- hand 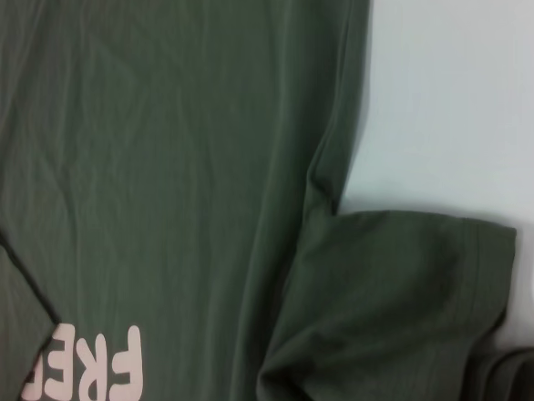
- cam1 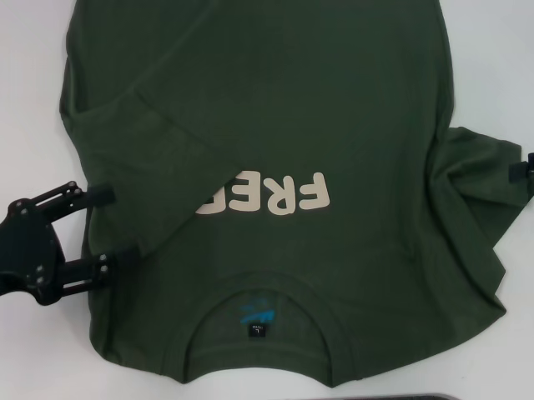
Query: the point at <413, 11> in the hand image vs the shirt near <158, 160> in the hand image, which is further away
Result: The shirt near <158, 160> in the hand image.
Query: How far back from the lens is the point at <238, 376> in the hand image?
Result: About 278 mm.
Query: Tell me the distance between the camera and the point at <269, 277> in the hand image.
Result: About 277 mm.
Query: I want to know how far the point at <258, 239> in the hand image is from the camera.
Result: About 287 mm.
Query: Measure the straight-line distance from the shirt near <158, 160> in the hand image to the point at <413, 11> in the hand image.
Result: About 182 mm.
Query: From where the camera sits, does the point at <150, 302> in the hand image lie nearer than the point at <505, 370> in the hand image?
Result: No.
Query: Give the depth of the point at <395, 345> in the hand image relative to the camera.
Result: About 226 mm.
